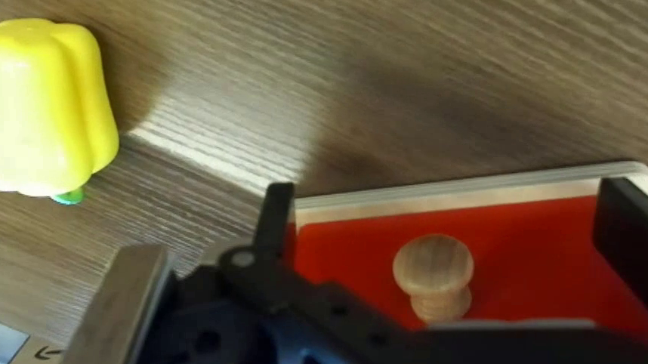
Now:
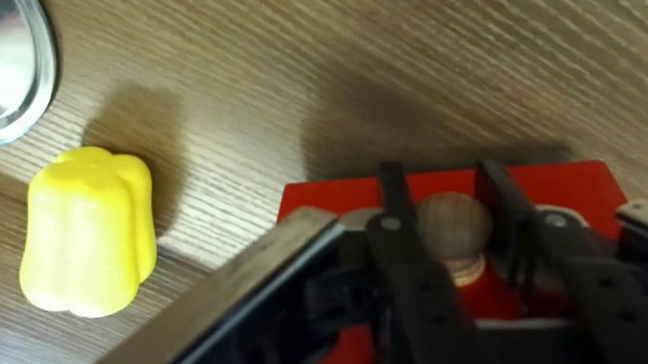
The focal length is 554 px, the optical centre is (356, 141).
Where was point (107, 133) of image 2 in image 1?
[53, 3]
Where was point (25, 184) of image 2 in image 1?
out of view
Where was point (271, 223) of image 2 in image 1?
[238, 103]
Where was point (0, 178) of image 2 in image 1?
out of view
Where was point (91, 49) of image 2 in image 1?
out of view
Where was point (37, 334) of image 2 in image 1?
[28, 248]
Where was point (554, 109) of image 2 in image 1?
out of view
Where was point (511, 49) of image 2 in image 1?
out of view
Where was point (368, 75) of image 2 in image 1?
out of view
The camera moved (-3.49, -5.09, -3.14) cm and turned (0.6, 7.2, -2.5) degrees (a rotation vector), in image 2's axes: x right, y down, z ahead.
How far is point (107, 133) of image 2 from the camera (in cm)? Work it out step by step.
Same point in image 1: (53, 3)
Lens distortion: small
With the camera's turn undone = (53, 3) rotated by (-0.6, -7.2, 2.5) degrees = (-37, -18)
Shift in y = -18 − 133 = -151 px
Pixels from centre = -18 − 141 = -159 px
Depth = (focal length × move down − pixels from centre × move ahead) ÷ shift = (554 × (-5.09) − (-159) × (-3.14)) ÷ (-151) = (-2819.86 − 499.26) ÷ (-151) = -3319.12 ÷ (-151) = 22.0 cm
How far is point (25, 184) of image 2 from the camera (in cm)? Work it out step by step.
Same point in image 1: out of view, so can't triangulate
Depth by eye ≈ 23.7 cm
